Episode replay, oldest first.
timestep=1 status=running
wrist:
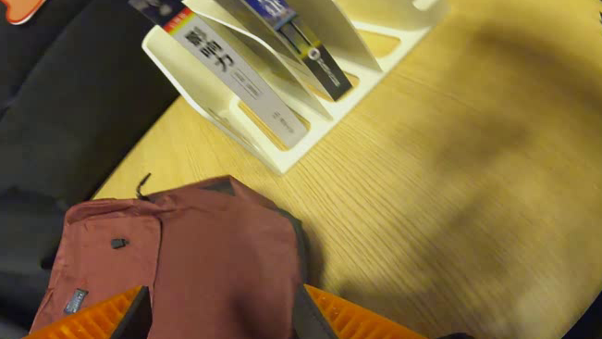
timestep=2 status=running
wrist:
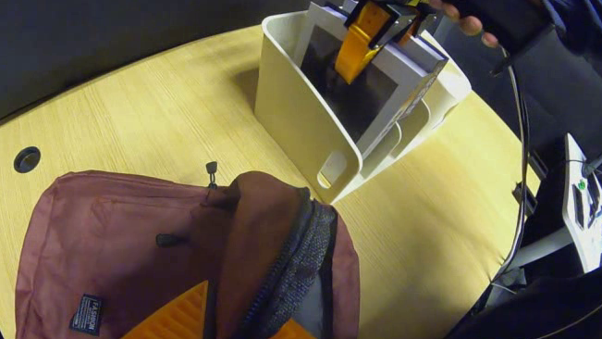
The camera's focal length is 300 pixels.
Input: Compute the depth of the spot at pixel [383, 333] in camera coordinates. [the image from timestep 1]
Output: 95 millimeters.
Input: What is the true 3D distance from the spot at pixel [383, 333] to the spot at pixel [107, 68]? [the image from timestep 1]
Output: They're about 632 millimeters apart.
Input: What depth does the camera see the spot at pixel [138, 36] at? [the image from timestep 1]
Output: Depth: 470 millimeters.
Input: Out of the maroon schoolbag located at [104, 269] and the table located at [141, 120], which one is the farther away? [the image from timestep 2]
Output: The table is more distant.
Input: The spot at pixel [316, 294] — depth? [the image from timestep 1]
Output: It's 132 millimeters away.
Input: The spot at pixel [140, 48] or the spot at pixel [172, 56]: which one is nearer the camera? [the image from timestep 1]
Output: I'd say the spot at pixel [172, 56].
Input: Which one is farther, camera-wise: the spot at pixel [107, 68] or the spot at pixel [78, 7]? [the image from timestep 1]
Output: the spot at pixel [107, 68]
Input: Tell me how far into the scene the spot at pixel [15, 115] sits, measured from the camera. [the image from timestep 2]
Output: Close to 338 millimeters.
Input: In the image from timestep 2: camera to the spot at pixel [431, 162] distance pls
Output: The spot at pixel [431, 162] sits about 539 millimeters away.
